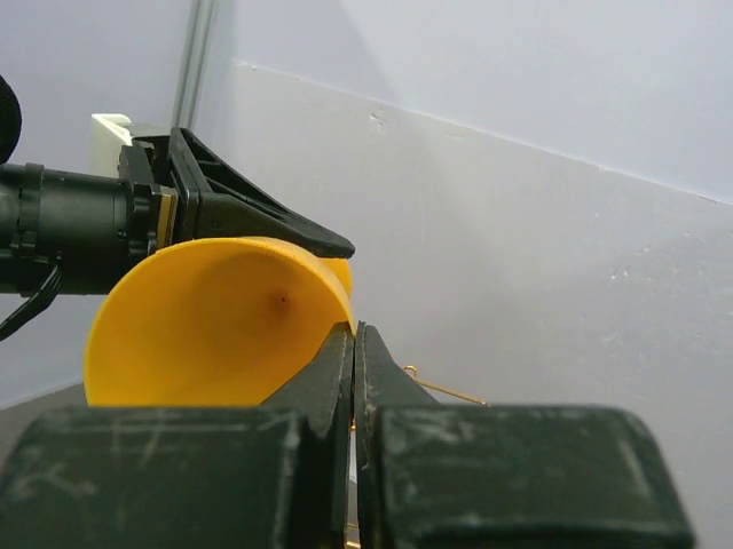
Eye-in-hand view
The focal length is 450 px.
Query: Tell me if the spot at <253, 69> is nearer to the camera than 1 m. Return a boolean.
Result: True
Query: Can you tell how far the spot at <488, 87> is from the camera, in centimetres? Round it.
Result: 61 cm.
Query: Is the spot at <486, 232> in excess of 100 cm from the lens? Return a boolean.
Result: False
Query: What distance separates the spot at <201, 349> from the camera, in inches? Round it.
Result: 6 in.
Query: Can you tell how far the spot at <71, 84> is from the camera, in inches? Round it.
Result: 25 in.
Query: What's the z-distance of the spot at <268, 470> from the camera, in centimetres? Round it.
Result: 3 cm.
